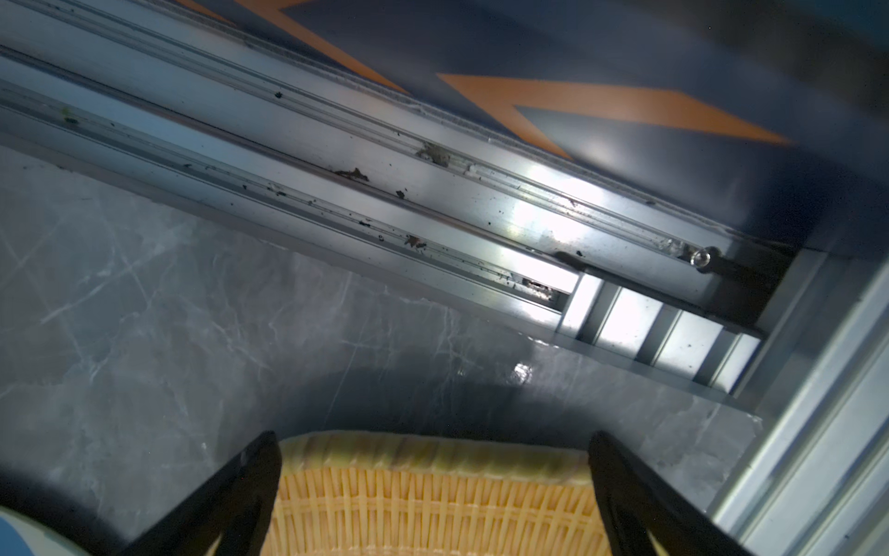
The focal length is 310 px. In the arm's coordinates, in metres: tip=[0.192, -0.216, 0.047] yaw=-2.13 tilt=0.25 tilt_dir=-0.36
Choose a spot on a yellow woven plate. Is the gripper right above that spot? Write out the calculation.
Yellow woven plate: pixel (375, 493)
Where the gripper would land: (434, 377)
Gap right in the picture ≈ -0.021 m
Gap up in the picture ≈ -0.036 m
Picture right, in the arm's axes = (cos(yaw), sin(yaw)) = (cos(-2.13), sin(-2.13)) = (-0.531, -0.848)
Picture up, in the arm's axes = (-sin(yaw), cos(yaw)) = (0.848, -0.531)
Move = gap right × picture right + gap up × picture up = -0.021 × (-0.531, -0.848) + (-0.036) × (0.848, -0.531) = (-0.019, 0.037) m
New position = tip + move = (0.192, -0.216) + (-0.019, 0.037) = (0.173, -0.179) m
Length of the move = √((-0.019)² + 0.037²) = 0.042 m
Lined up (within 0.02 m)? 0.042 ≥ 0.02, so no
